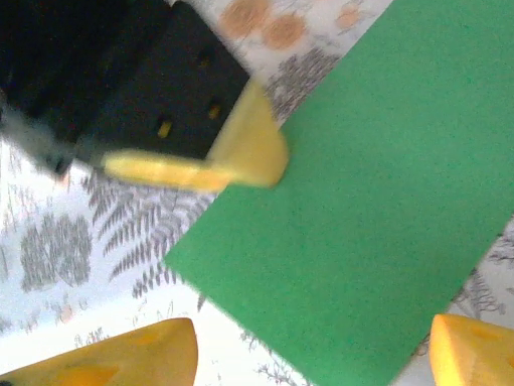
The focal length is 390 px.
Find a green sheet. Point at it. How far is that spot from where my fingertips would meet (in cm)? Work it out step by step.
Where the fingertips would meet: at (313, 336), depth: about 9.3 cm
Green sheet: at (432, 130), depth: about 17.0 cm
Ahead = object depth - fingertip depth = 17.0 - 9.3 = 7.7 cm
Right of the fingertips: about 5.2 cm
Down from the fingertips: about -6.0 cm
Distance = sqrt(ahead^2 + right^2 + down^2) = sqrt(7.7^2 + 5.2^2 + (-6.0)^2) = 11.1 cm
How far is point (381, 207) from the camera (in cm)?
16.3
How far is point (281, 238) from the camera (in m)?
0.156
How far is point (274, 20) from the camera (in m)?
0.261
